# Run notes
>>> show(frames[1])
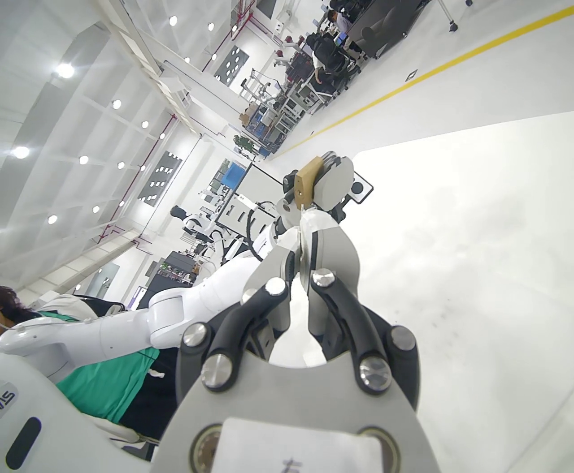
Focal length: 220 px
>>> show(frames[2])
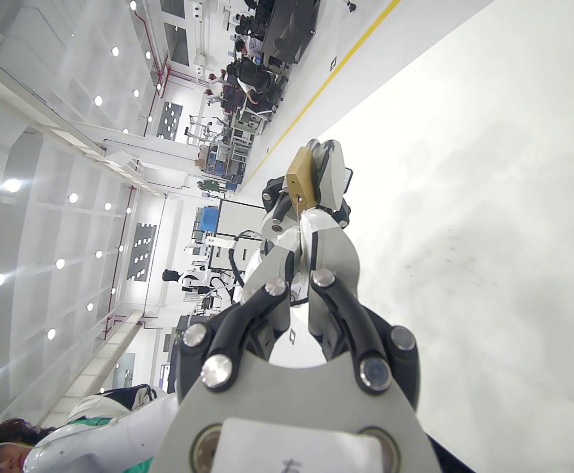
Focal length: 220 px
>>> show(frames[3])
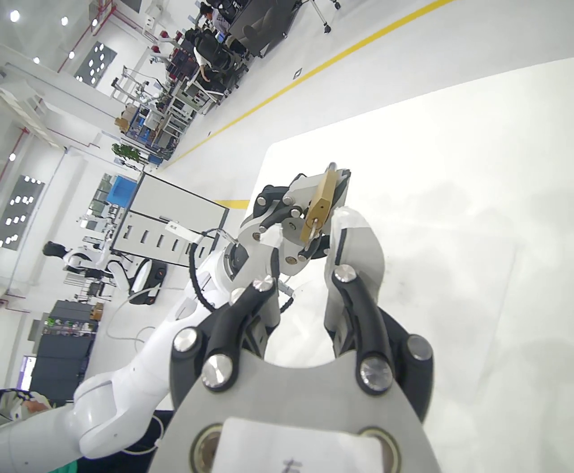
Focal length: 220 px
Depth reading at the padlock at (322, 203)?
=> 13.6 cm
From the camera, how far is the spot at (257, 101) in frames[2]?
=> 445.2 cm
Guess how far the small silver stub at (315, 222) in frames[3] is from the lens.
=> 14.5 cm
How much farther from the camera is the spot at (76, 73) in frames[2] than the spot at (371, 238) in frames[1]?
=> 262.8 cm
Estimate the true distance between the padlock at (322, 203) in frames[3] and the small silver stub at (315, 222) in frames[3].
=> 1.5 cm
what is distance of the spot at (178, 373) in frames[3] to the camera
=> 6.2 cm
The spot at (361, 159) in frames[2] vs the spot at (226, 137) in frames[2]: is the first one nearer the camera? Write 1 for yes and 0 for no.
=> 1
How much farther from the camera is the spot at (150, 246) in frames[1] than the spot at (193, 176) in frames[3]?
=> 165.5 cm
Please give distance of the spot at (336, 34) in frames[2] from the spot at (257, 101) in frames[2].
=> 230.9 cm
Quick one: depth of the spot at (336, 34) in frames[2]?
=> 253.8 cm
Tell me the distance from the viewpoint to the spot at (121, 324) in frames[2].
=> 537.6 cm
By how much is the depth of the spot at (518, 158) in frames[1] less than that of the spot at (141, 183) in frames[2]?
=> 504.7 cm
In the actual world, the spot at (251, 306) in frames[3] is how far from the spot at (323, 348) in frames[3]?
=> 35.8 cm
